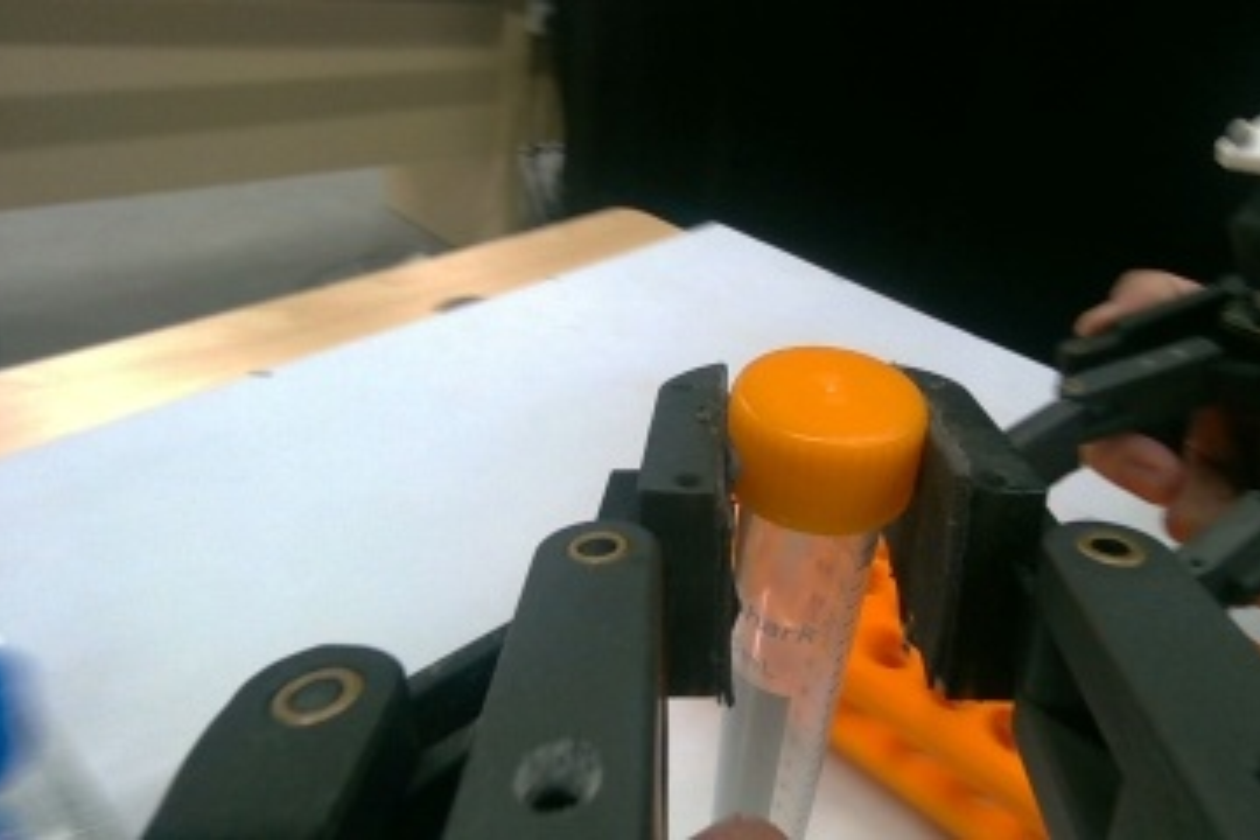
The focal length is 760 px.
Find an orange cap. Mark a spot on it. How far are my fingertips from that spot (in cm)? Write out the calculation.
Where the fingertips would meet: pixel (796, 463), depth ≈ 11.2 cm
Orange cap: pixel (827, 435), depth ≈ 9.0 cm
Ahead = object depth - fingertip depth = 9.0 - 11.2 = -2.2 cm
Right of the fingertips ≈ 0.2 cm
Down from the fingertips ≈ -0.5 cm
Straight-line distance = √(ahead² + right² + down²) = √((-2.2)² + 0.2² + (-0.5)²) = 2.3 cm
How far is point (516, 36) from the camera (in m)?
1.66
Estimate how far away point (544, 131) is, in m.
1.79
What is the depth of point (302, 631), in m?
0.27
